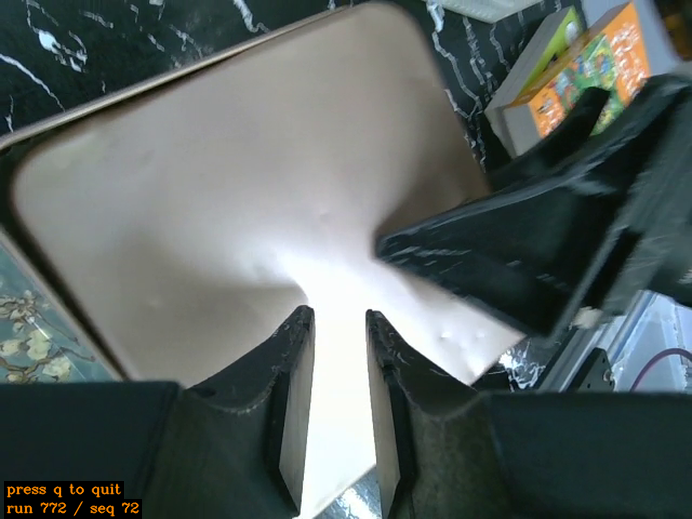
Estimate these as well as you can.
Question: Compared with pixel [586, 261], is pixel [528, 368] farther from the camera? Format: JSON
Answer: {"answer": true}

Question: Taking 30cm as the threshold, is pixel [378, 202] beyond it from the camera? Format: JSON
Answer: {"answer": false}

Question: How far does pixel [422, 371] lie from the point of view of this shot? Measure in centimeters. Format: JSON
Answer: {"answer_cm": 8.9}

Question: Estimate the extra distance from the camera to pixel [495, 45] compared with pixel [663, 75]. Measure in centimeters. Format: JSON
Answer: {"answer_cm": 20.7}

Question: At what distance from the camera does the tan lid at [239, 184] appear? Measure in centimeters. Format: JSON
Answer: {"answer_cm": 16.2}

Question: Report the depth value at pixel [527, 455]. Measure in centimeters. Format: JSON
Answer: {"answer_cm": 3.3}

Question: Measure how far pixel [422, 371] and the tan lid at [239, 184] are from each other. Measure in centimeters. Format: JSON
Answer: {"answer_cm": 10.6}

